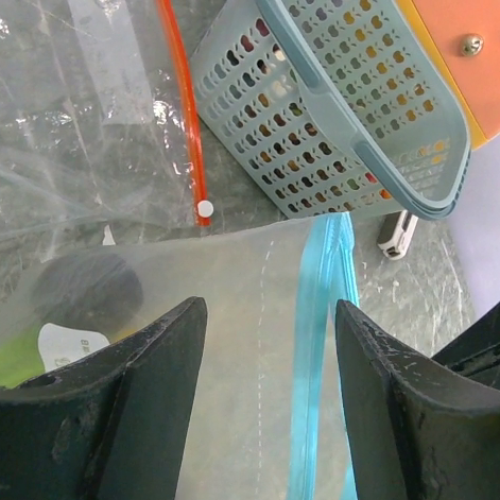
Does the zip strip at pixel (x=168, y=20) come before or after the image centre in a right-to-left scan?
After.
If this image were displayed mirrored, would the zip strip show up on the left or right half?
Right.
